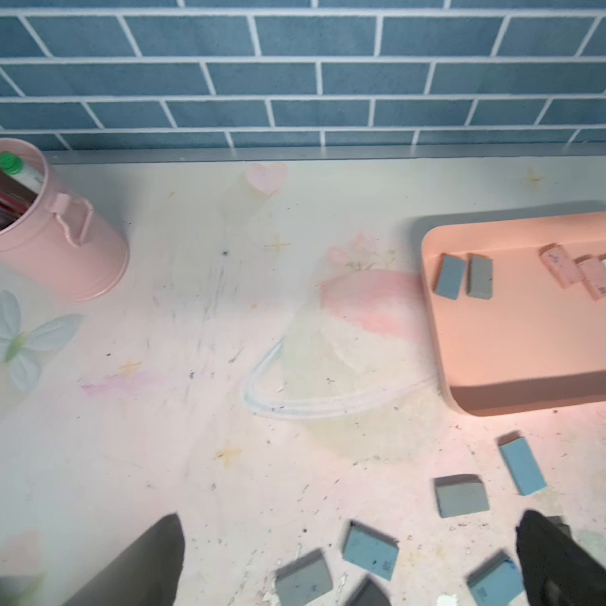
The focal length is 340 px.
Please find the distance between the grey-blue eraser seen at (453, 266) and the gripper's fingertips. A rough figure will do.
33 cm

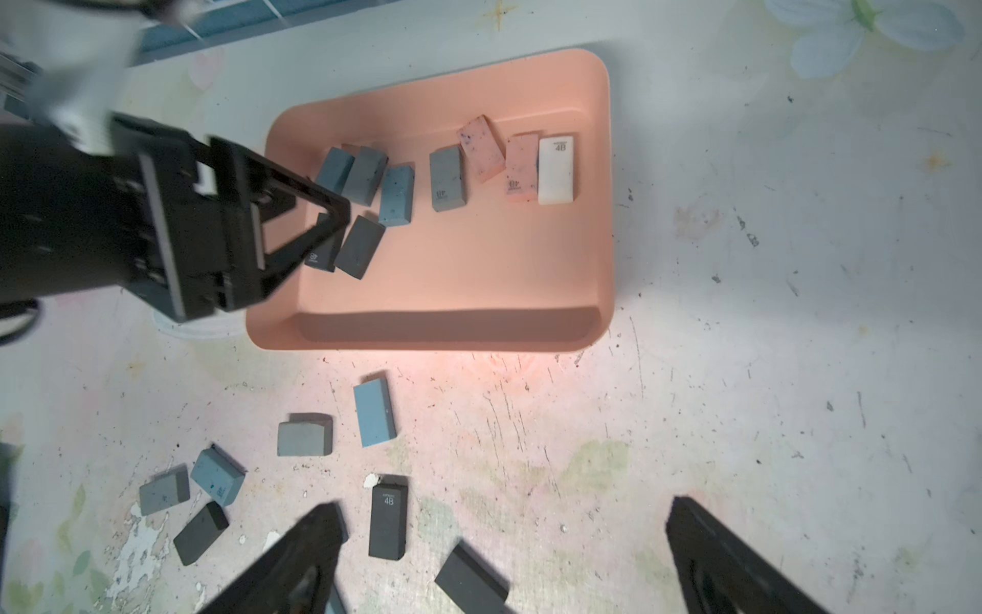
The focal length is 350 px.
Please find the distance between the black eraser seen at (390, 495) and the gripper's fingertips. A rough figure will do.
19 cm

